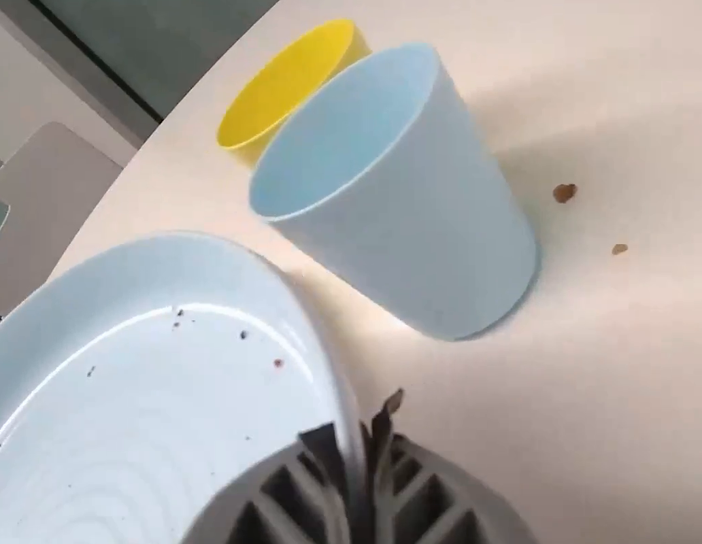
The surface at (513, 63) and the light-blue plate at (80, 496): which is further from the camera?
The farther one is the surface at (513, 63).
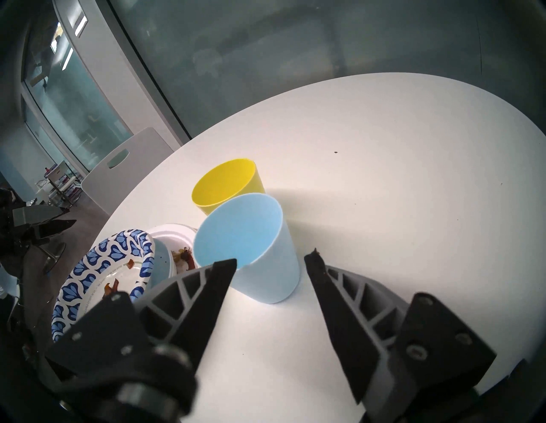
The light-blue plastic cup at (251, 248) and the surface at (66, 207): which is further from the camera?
The farther one is the surface at (66, 207).
